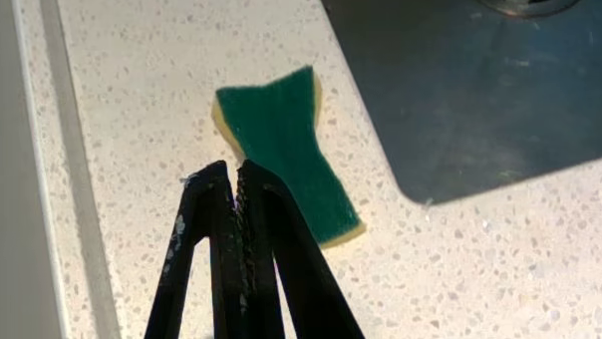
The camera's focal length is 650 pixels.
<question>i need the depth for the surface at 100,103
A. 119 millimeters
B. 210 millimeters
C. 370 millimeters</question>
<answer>C.</answer>
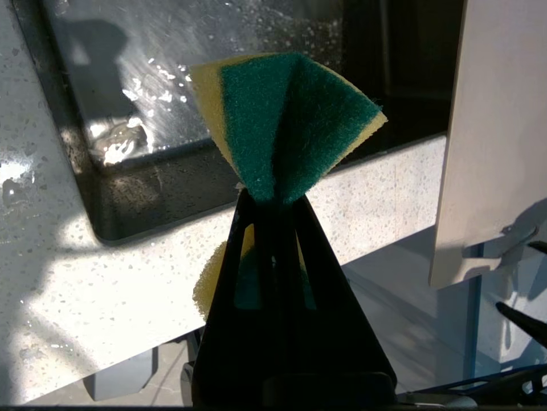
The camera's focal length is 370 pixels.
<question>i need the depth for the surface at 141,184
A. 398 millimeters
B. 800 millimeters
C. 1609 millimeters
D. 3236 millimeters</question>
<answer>A.</answer>
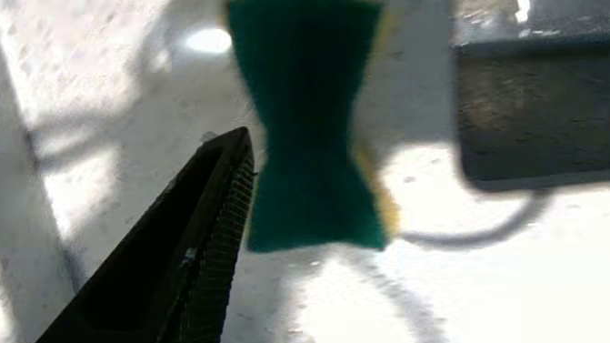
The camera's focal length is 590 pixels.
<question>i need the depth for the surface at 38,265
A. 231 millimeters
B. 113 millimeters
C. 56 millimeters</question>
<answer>A.</answer>
